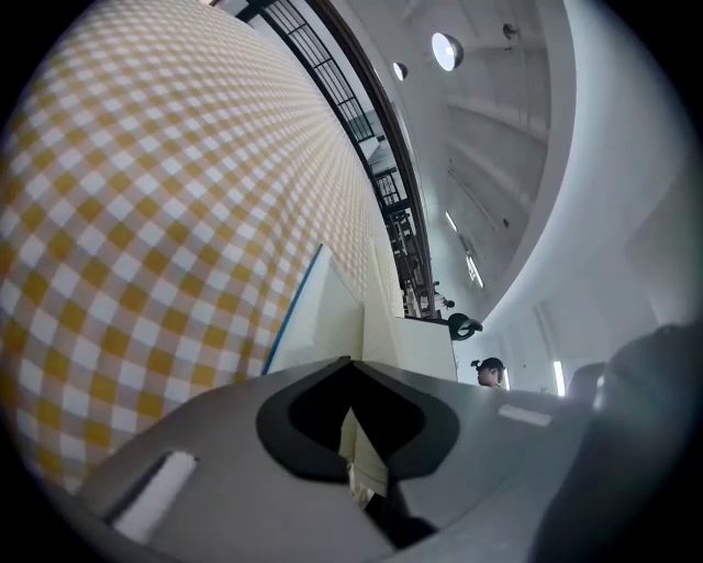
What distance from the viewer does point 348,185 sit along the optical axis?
14.55 inches

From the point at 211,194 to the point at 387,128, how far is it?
36.79 inches

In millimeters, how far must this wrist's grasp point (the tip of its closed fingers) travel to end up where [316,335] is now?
57

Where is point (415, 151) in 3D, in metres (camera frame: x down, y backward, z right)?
(-5.168, -5.416, 2.621)

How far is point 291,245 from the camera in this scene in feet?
0.482

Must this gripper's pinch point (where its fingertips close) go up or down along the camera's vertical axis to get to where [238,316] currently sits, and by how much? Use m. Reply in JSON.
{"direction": "up", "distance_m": 0.031}

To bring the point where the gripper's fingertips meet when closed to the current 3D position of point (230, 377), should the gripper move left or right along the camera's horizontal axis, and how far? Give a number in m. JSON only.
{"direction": "left", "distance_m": 0.074}

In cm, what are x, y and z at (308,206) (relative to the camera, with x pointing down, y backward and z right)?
(-8.8, -18.6, -5.0)

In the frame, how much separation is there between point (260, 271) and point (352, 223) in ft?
0.806

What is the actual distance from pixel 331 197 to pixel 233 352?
25.0cm

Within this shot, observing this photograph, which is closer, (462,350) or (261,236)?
(261,236)

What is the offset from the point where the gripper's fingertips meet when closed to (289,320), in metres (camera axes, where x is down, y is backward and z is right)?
(-0.021, -0.015, -0.056)

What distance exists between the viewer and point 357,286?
273mm

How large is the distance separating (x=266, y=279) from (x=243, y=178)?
84mm

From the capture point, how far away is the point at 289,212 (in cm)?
15.2

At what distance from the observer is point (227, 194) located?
0.093 metres

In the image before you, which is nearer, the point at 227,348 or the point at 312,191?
the point at 227,348

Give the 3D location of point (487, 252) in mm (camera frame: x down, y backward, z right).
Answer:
(-917, -4564, 4545)

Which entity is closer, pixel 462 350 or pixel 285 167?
pixel 285 167

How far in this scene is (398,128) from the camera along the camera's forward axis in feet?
2.101

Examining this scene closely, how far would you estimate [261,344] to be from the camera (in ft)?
0.323

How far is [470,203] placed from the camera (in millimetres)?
4763

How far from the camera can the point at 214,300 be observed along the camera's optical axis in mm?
77

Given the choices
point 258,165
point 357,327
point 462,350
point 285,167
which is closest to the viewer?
point 258,165

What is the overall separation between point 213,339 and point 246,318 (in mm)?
25

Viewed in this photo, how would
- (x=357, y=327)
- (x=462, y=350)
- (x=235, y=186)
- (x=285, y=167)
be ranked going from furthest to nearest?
(x=462, y=350) > (x=357, y=327) > (x=285, y=167) > (x=235, y=186)

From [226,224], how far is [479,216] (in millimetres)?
6511
